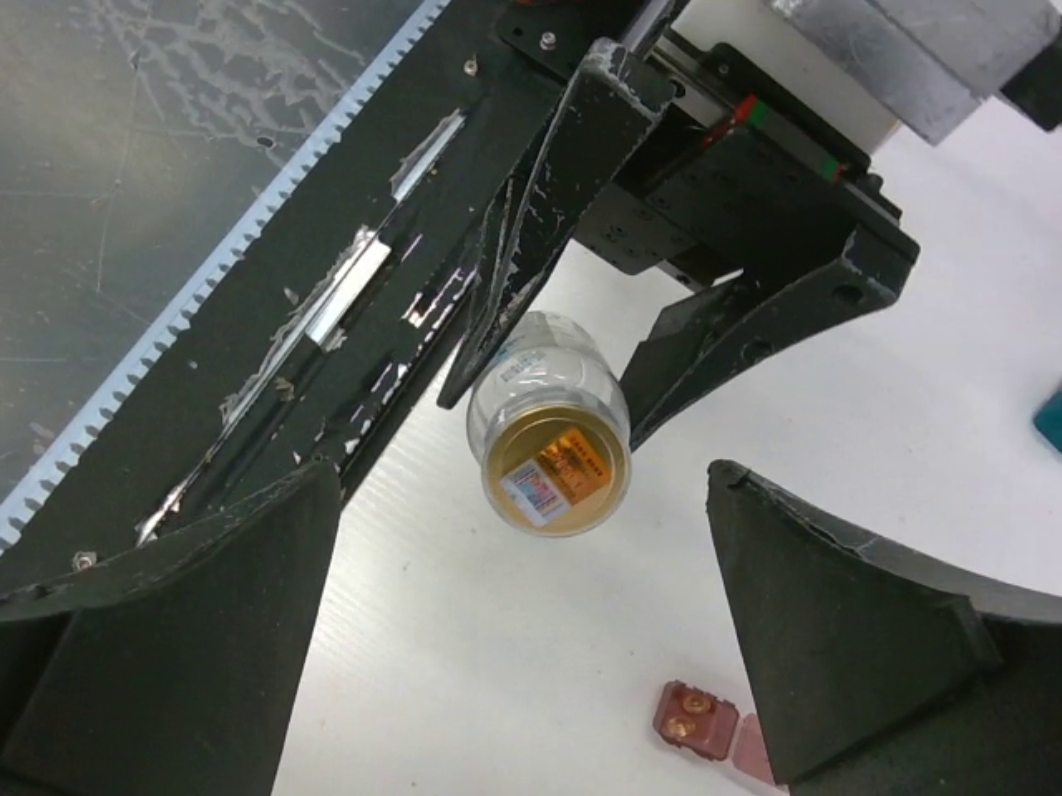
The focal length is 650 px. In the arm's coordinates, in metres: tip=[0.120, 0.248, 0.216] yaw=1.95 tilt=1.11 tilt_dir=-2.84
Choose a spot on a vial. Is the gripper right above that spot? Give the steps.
Vial: at (548, 407)
Going straight down, the gripper lands at: (512, 480)
Offset right in the picture ≈ 0.008 m
Offset up in the picture ≈ 0.017 m
Picture right, in the arm's axes = (cos(yaw), sin(yaw)) = (cos(1.95), sin(1.95)) = (-0.370, 0.929)
Picture up, in the arm's axes = (-sin(yaw), cos(yaw)) = (-0.929, -0.370)
Move = offset right × picture right + offset up × picture up = 0.008 × (-0.370, 0.929) + 0.017 × (-0.929, -0.370) = (-0.019, 0.001) m
Goal = tip + move = (0.120, 0.248) + (-0.019, 0.001) = (0.101, 0.249) m
Length of the move = √((-0.019)² + 0.001²) = 0.019 m
Lined up (within 0.02 m)? 0.019 < 0.02, so yes
